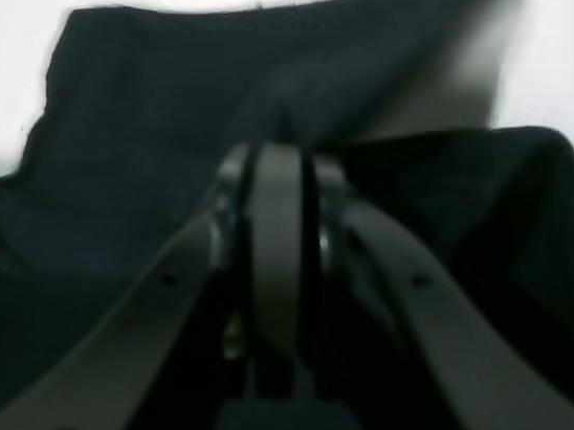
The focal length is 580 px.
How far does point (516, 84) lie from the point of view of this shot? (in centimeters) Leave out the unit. 15.8
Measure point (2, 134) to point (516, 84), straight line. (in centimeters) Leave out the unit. 21.8
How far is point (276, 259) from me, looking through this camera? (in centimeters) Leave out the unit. 9.5
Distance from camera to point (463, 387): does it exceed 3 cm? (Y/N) Y
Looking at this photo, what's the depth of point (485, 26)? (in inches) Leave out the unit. 6.4
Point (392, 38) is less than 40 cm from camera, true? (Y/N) Y
